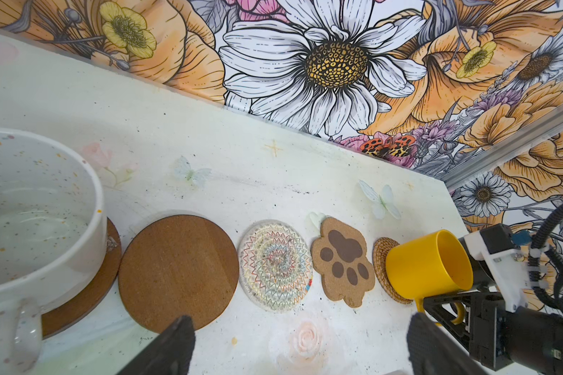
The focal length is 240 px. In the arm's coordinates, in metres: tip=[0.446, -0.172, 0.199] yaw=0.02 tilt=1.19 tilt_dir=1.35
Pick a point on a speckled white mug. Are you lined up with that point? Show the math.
Speckled white mug: pixel (23, 215)
Where the gripper would land if it went straight down: (195, 366)
Error right in the image ≈ -0.158 m
Error up in the image ≈ 0.087 m
Image right, in the arm's axes = (cos(yaw), sin(yaw)) = (cos(0.02), sin(0.02)) = (1.000, 0.020)
Image up, in the arm's axes = (-sin(yaw), cos(yaw)) = (-0.020, 1.000)
Move = error right × image right + error up × image up = -0.158 × (1.000, 0.020) + 0.087 × (-0.020, 1.000) = (-0.160, 0.084) m
Goal = tip + move = (0.446, -0.172) + (-0.160, 0.084) = (0.286, -0.088) m
Length of the move = √((-0.160)² + 0.084²) = 0.181 m
Lined up (within 0.02 m)? 0.181 ≥ 0.02, so no
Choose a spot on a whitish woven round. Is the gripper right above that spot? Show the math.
Whitish woven round: pixel (275, 265)
Where the gripper would land if it went straight down: (195, 366)
Error right in the image ≈ 0.068 m
Error up in the image ≈ 0.098 m
Image right, in the arm's axes = (cos(yaw), sin(yaw)) = (cos(0.02), sin(0.02)) = (1.000, 0.020)
Image up, in the arm's axes = (-sin(yaw), cos(yaw)) = (-0.020, 1.000)
Move = error right × image right + error up × image up = 0.068 × (1.000, 0.020) + 0.098 × (-0.020, 1.000) = (0.066, 0.099) m
Goal = tip + move = (0.446, -0.172) + (0.066, 0.099) = (0.512, -0.073) m
Length of the move = √(0.066² + 0.099²) = 0.119 m
Lined up (within 0.02 m)? 0.119 ≥ 0.02, so no
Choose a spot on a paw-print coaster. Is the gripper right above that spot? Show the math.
Paw-print coaster: pixel (343, 261)
Where the gripper would land if it went straight down: (195, 366)
Error right in the image ≈ 0.180 m
Error up in the image ≈ 0.125 m
Image right, in the arm's axes = (cos(yaw), sin(yaw)) = (cos(0.02), sin(0.02)) = (1.000, 0.020)
Image up, in the arm's axes = (-sin(yaw), cos(yaw)) = (-0.020, 1.000)
Move = error right × image right + error up × image up = 0.180 × (1.000, 0.020) + 0.125 × (-0.020, 1.000) = (0.177, 0.129) m
Goal = tip + move = (0.446, -0.172) + (0.177, 0.129) = (0.623, -0.043) m
Length of the move = √(0.177² + 0.129²) = 0.219 m
Lined up (within 0.02 m)? 0.219 ≥ 0.02, so no
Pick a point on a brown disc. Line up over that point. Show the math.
Brown disc: pixel (90, 304)
Where the gripper would land if it went straight down: (195, 366)
Error right in the image ≈ -0.092 m
Error up in the image ≈ 0.035 m
Image right, in the arm's axes = (cos(yaw), sin(yaw)) = (cos(0.02), sin(0.02)) = (1.000, 0.020)
Image up, in the arm's axes = (-sin(yaw), cos(yaw)) = (-0.020, 1.000)
Move = error right × image right + error up × image up = -0.092 × (1.000, 0.020) + 0.035 × (-0.020, 1.000) = (-0.093, 0.033) m
Goal = tip + move = (0.446, -0.172) + (-0.093, 0.033) = (0.353, -0.139) m
Length of the move = √((-0.093)² + 0.033²) = 0.099 m
Lined up already (within 0.02 m)? 0.099 ≥ 0.02, so no
